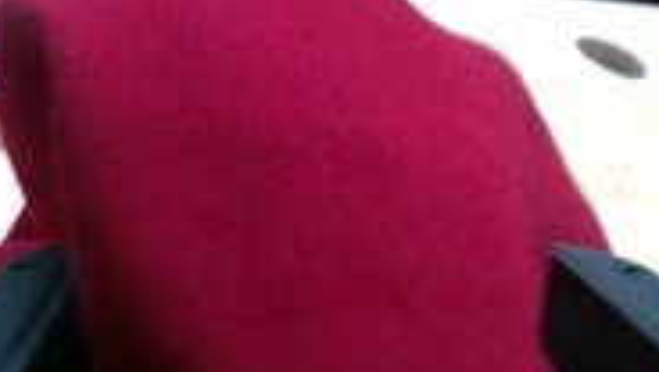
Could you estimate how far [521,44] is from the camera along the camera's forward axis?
51.8 centimetres

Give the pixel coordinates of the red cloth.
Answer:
(299, 180)

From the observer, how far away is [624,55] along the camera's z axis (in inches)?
21.99

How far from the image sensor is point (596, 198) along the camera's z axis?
0.395m

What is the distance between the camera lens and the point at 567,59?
0.520m

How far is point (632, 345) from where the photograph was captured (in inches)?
3.20

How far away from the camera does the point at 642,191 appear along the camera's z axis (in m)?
0.416

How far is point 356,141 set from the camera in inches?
2.65

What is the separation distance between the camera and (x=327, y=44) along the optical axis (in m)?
0.078
